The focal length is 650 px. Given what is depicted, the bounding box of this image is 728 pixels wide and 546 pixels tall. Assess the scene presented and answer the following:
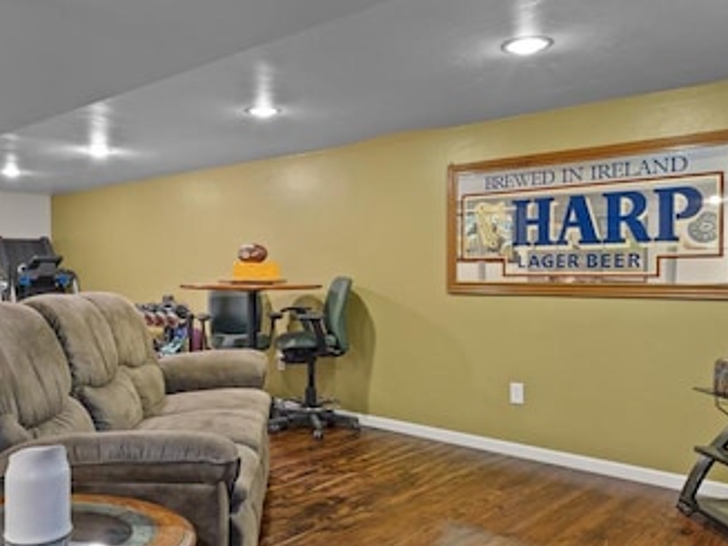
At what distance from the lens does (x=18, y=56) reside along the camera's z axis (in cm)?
222

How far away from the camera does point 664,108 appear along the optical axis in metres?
3.90

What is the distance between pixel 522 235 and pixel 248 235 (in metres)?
2.54

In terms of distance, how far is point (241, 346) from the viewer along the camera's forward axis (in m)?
5.23

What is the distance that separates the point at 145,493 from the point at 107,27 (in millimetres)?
1461

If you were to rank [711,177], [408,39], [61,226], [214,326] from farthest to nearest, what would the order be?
[61,226] > [214,326] > [711,177] > [408,39]

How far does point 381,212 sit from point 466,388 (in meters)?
1.44

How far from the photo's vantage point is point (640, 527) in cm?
324

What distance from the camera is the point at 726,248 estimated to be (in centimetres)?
373

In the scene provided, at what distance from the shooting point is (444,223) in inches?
185

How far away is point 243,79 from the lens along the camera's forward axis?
10.9 ft

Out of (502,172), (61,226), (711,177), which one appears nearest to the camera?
(711,177)

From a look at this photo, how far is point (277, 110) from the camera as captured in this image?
401cm

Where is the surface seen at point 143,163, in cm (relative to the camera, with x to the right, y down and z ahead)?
(-205, -101, 573)

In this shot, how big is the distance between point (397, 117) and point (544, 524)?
2.55 m

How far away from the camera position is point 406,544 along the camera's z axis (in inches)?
113

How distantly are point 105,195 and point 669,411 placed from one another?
19.5 feet

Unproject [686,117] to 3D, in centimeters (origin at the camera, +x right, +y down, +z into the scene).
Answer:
(172, -85, 383)

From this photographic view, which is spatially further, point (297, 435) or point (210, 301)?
point (210, 301)

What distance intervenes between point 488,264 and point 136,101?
2.50 metres

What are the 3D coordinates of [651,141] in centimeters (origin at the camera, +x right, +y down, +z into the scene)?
(158, -74, 393)

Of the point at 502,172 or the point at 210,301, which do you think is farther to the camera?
the point at 210,301

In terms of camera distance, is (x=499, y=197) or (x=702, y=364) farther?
(x=499, y=197)
